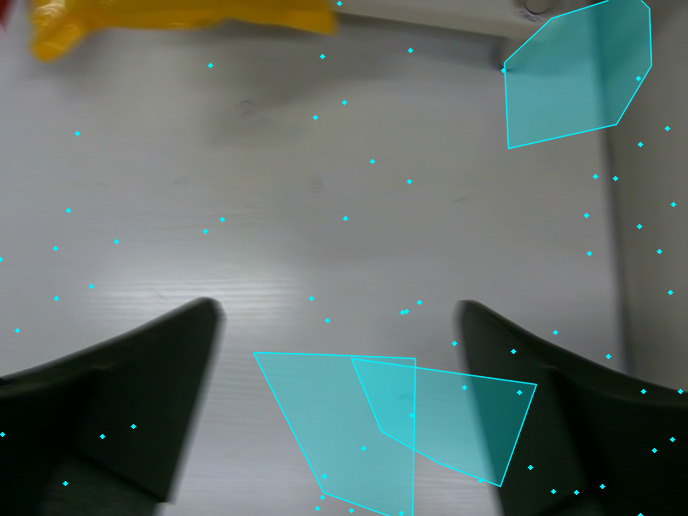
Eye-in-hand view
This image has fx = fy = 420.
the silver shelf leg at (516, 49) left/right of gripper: right
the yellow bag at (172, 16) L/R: left
